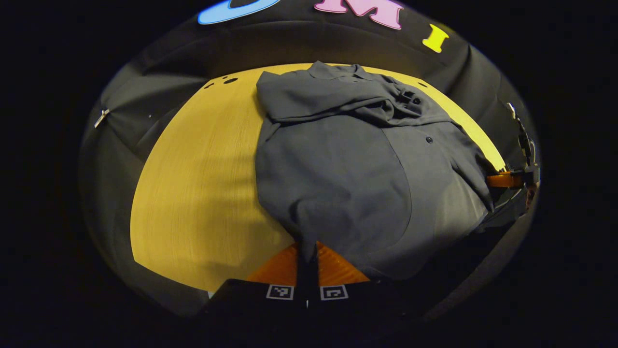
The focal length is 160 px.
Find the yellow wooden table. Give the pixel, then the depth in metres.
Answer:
(203, 183), 0.174 metres

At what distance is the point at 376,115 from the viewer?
0.20 meters

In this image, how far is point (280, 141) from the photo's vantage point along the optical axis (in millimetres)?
201

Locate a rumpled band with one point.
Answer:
[376,104]

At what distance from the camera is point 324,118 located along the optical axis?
0.720ft

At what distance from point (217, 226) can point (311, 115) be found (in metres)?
0.21

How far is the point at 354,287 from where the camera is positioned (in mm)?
62

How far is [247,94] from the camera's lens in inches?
12.08

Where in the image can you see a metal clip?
(102, 117)

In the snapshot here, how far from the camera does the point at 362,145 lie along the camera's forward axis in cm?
19.5

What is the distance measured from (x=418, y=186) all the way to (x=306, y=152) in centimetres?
15.1

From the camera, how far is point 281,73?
397mm

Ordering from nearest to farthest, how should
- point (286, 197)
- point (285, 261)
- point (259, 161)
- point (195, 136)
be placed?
point (285, 261), point (286, 197), point (259, 161), point (195, 136)

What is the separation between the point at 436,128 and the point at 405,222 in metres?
0.24

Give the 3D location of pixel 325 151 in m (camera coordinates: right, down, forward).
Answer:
(0.021, -0.037, 0.187)

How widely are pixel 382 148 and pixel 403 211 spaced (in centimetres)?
10.1

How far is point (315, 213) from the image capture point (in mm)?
146

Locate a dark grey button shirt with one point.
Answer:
(338, 164)

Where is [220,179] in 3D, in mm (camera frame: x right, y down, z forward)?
(-114, 2, 178)

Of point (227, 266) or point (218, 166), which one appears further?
point (218, 166)

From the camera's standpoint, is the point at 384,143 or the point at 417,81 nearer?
the point at 384,143
